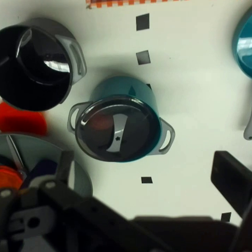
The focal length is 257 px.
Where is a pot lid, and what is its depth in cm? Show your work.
Pixel: (99, 134)
Edges: (75, 128), (161, 128)
Span in pixels = 161 − 75 = 86 px
Real span ≈ 11.7 cm
Depth = focal length × real span / span in pixels = 257 × 11.7 / 86 = 35.0 cm
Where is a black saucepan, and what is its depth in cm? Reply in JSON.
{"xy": [29, 68], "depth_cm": 39.5}
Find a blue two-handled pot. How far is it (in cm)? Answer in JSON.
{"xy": [124, 88], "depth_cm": 34.2}
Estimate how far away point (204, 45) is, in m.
0.357
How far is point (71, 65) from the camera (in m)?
0.310
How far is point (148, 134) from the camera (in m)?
0.354
